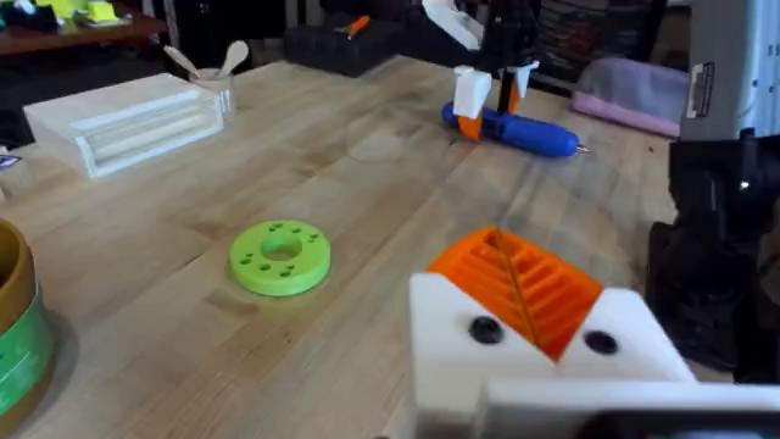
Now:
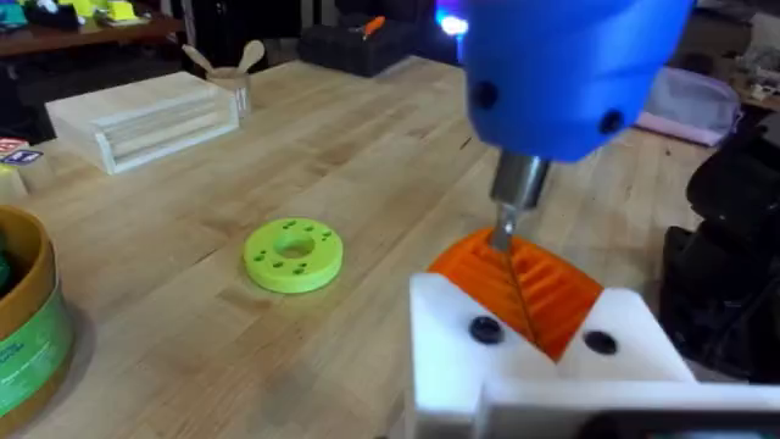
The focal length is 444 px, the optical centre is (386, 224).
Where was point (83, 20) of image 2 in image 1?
[62, 21]
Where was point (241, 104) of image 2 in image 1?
[226, 105]
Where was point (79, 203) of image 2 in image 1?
[60, 208]
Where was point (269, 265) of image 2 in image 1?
[256, 268]
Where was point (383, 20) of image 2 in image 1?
[368, 19]
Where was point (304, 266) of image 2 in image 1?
[291, 268]
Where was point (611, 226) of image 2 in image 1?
[596, 222]
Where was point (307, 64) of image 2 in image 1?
[292, 64]
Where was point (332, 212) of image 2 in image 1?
[319, 214]
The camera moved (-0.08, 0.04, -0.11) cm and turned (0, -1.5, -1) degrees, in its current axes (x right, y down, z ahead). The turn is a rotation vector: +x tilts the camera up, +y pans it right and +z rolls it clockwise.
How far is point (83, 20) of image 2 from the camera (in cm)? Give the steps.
Same point in image 1: (62, 21)
Lens distortion: small
Without the rotation = (62, 21) rotated by (0, 1.5, 1) degrees = (83, 19)
Parallax in y = 19 − 20 = -1 px, too small to triangulate
Depth ≈ 132.3 cm
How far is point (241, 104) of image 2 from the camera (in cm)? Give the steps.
Same point in image 1: (226, 105)
Lens distortion: small
Without the rotation = (226, 105) rotated by (0, 1.5, 1) degrees = (241, 103)
Parallax in y = 103 − 104 = -1 px, too small to triangulate
Depth ≈ 65.0 cm
